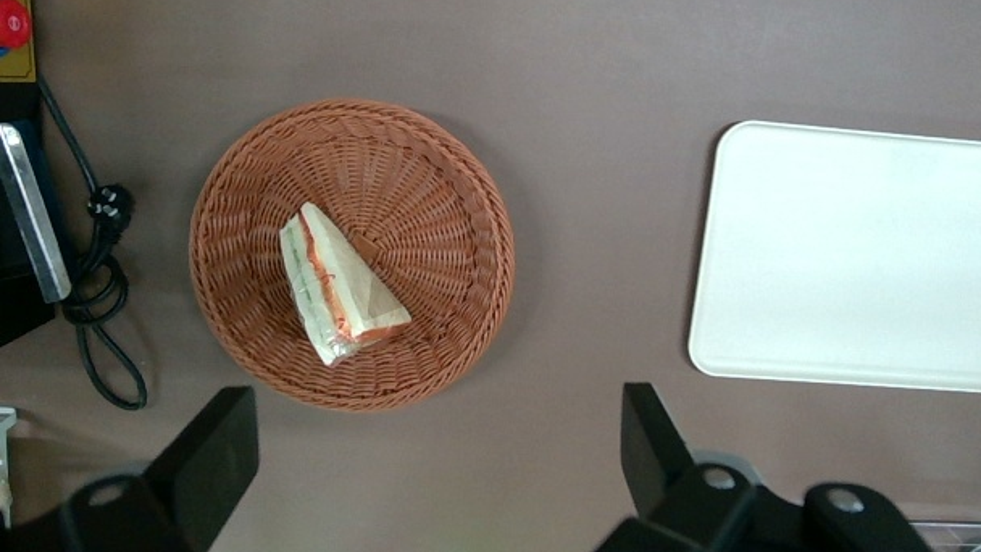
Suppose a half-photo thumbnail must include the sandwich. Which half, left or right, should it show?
left
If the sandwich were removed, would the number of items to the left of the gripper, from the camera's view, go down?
yes
